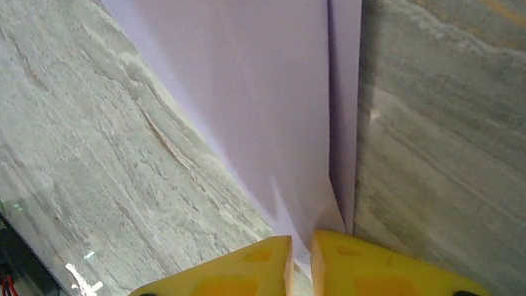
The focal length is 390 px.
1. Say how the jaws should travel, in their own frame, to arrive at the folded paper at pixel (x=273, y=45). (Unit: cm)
Left by 0.7 centimeters; up by 4.9 centimeters; forward by 0.8 centimeters.
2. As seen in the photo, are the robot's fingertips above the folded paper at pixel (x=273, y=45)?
No.
